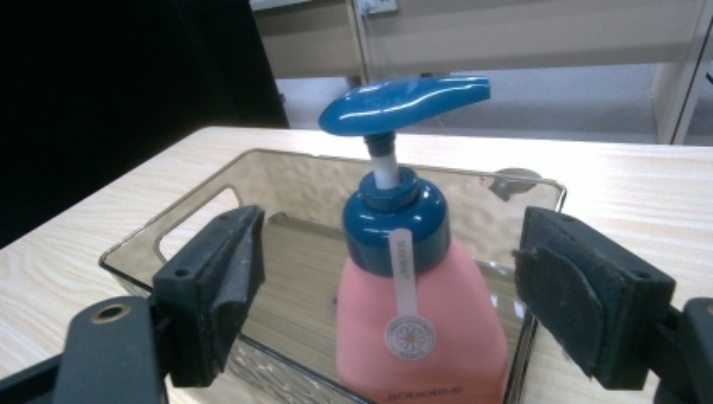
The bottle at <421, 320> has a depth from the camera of 0.126 meters.
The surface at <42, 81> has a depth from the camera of 0.893 meters.
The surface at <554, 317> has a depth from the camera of 0.084 meters.
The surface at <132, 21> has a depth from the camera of 1.089 meters.
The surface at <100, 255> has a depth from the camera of 0.392 meters.
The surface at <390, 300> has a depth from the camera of 0.127 meters.
